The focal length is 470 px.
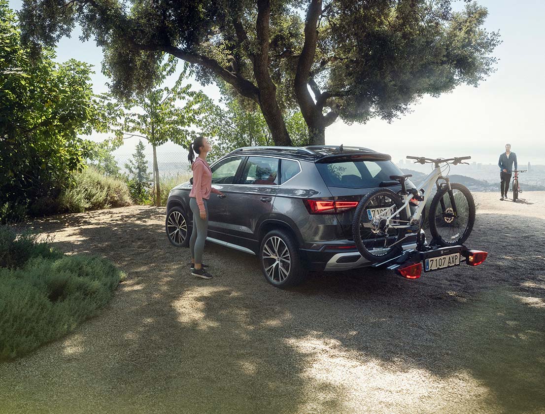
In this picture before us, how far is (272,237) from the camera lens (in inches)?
255

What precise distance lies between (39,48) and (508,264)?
13.8 metres

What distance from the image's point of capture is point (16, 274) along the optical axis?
610 centimetres

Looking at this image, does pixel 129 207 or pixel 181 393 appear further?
pixel 129 207

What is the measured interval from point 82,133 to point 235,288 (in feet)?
36.8

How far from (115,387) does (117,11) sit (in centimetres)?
1256

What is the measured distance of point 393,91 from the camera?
14.8m

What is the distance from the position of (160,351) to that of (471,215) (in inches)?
170

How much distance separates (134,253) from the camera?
360 inches

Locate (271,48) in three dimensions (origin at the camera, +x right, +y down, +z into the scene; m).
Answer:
(-0.03, -5.92, 17.62)

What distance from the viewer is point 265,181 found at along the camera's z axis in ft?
22.5

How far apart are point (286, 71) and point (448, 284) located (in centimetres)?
1327

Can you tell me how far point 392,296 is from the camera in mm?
6270

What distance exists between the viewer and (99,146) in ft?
59.3

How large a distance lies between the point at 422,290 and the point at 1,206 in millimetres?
11905

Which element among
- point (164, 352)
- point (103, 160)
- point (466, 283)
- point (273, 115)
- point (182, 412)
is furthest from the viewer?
point (103, 160)

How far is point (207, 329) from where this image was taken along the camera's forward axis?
506cm

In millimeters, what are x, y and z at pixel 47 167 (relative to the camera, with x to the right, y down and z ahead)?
(-6840, -1206, 14352)

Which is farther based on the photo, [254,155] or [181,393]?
[254,155]

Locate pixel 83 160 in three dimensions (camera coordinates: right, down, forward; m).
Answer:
(-6.26, -1.53, 15.63)

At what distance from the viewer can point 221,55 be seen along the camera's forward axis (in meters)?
15.0

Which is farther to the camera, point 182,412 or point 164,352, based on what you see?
point 164,352

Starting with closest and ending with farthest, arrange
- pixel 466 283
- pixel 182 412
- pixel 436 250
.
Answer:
pixel 182 412 → pixel 436 250 → pixel 466 283
